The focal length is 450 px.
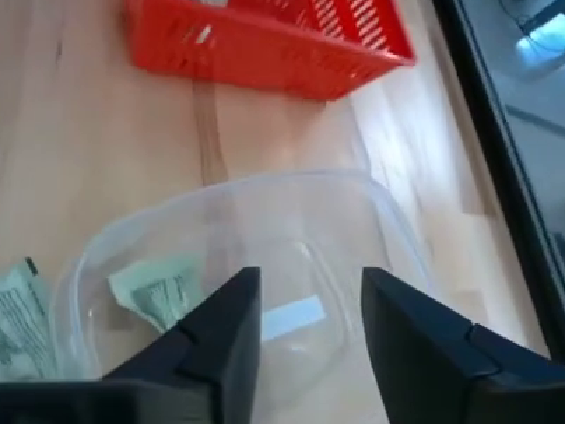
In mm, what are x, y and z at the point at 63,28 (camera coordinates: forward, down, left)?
(207, -84, 100)

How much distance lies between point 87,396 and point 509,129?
387 millimetres

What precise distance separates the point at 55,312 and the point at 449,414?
0.140 m

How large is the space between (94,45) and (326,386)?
0.190m

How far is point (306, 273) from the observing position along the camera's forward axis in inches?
8.77

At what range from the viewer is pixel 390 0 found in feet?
0.858

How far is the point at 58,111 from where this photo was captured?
19.0 cm

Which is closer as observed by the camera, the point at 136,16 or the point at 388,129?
the point at 136,16

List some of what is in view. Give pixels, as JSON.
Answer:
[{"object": "clear plastic container", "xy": [252, 231]}]

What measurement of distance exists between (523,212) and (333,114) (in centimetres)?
16.0

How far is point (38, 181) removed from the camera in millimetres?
175

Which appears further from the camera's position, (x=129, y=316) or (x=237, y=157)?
(x=237, y=157)

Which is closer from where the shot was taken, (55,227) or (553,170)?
(55,227)

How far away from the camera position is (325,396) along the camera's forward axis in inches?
7.96

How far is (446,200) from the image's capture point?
30.7cm

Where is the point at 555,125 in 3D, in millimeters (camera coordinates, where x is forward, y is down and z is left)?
(2356, -447, -1406)

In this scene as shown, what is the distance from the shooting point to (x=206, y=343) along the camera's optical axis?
0.222 ft

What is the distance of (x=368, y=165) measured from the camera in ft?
0.918
